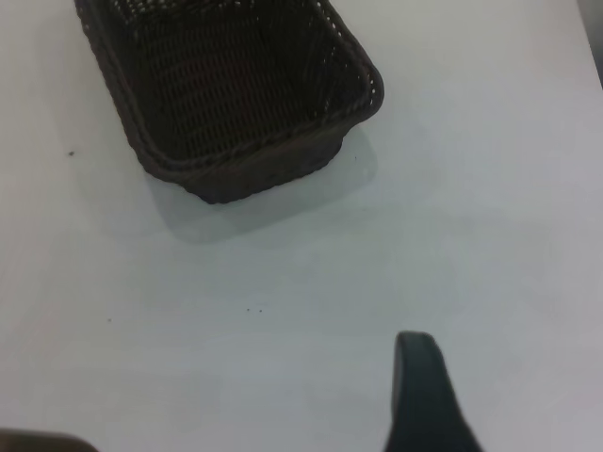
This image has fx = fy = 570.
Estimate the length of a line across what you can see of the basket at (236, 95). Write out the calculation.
Real size ≈ 20.1 cm
Opposite edges: (114, 102), (382, 102)
Size in the image = 382 − 114 = 268 px
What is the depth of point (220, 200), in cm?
49.1
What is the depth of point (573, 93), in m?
0.58
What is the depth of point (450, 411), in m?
0.10
